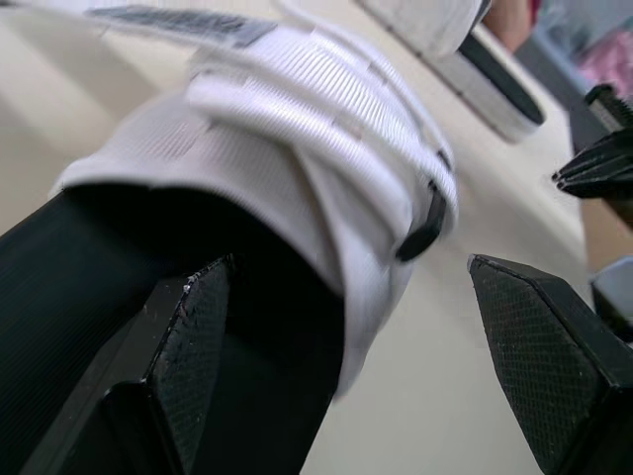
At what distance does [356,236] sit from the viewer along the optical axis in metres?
0.092

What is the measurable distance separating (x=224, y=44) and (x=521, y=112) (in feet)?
1.129

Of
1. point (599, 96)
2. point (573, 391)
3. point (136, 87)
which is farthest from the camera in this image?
point (599, 96)

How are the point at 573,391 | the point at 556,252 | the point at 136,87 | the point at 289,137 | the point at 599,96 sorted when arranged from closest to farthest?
the point at 573,391
the point at 289,137
the point at 136,87
the point at 599,96
the point at 556,252

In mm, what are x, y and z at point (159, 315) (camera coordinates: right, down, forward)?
(-28, 13, 68)

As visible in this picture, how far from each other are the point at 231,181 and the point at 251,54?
29 mm

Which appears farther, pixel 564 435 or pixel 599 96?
pixel 599 96

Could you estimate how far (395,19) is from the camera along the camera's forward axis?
0.330 meters

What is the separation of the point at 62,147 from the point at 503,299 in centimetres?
13.9

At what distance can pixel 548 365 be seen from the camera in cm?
6.7

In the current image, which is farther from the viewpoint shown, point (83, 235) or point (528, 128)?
point (528, 128)

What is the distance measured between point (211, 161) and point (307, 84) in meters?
0.030

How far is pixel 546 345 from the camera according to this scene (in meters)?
0.068

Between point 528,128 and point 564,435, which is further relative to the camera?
point 528,128

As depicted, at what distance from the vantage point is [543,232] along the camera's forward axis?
0.314 meters

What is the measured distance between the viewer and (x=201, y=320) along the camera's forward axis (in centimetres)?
7.9

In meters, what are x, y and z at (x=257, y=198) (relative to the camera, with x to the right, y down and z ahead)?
(-0.014, -0.010, 0.093)

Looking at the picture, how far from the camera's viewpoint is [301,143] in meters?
0.085

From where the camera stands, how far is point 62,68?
0.468ft

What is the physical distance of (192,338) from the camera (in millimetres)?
73

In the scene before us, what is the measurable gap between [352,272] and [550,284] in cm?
4.0

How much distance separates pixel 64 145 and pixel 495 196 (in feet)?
0.902

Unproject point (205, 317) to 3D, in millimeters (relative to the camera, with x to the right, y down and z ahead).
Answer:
(-24, 16, 82)
